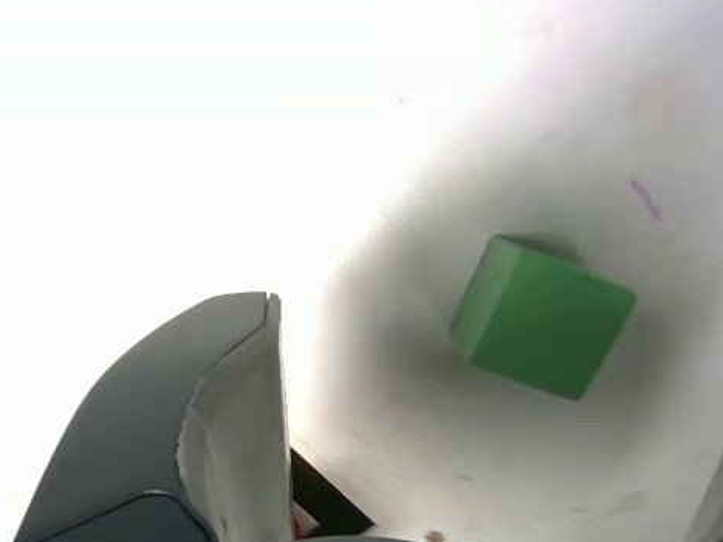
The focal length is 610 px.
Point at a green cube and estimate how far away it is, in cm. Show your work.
Location: (537, 322)
Endpoints: (466, 289), (607, 352)
Size in pixels = sqrt((607 - 466)**2 + (352 - 289)**2) = 154 px
Physical size ~ 5.2 cm
Depth = focal length * physical size / size in pixels = 610 * 5.2 / 154 = 20.6 cm
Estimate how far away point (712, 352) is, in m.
0.227
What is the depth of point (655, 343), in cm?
22.8
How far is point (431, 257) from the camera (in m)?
0.227
